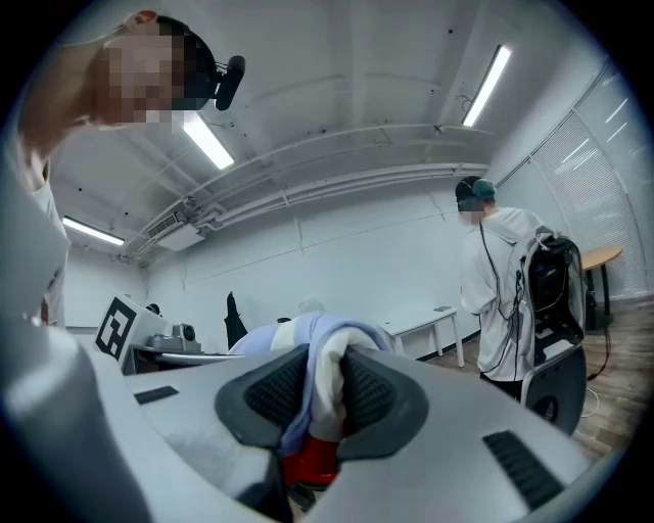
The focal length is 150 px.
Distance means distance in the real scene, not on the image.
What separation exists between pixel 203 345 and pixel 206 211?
2.179 m

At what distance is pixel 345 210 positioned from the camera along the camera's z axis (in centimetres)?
229.7

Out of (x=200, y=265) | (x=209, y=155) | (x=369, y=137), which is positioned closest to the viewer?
(x=209, y=155)

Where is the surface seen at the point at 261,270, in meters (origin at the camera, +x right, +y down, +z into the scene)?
(-1.001, 0.077, 2.201)

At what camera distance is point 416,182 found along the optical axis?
2.322 m

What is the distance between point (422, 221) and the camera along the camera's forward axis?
2.144 m

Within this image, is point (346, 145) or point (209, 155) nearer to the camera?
point (209, 155)

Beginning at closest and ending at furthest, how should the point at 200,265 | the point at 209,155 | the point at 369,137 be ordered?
the point at 209,155
the point at 369,137
the point at 200,265

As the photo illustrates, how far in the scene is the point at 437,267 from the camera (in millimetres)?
1964

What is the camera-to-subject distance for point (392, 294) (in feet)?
6.416

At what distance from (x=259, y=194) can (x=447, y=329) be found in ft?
11.643

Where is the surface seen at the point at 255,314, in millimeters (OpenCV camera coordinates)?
(-1039, 709, 2057)

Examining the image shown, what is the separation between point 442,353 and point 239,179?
13.008 feet

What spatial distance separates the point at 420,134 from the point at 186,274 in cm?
500.7

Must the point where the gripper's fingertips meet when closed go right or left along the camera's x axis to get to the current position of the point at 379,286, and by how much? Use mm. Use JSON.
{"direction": "right", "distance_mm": 699}

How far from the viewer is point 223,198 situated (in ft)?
6.336

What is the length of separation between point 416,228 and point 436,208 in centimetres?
59.7

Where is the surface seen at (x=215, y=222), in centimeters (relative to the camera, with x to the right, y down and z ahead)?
(-171.6, -65.4, 199.8)

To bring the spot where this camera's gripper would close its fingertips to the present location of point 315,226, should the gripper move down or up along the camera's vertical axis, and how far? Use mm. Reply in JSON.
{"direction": "up", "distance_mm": 640}

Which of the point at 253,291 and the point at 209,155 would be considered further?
the point at 253,291

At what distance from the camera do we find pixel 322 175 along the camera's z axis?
235.0cm

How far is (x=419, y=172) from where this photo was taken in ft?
6.125

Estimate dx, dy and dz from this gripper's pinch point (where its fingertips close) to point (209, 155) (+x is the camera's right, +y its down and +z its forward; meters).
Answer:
(-1.095, -1.076, 0.943)

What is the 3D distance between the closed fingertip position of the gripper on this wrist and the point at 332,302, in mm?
1956

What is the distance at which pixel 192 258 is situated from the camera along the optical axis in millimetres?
2400

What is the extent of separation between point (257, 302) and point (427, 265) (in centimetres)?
252.1
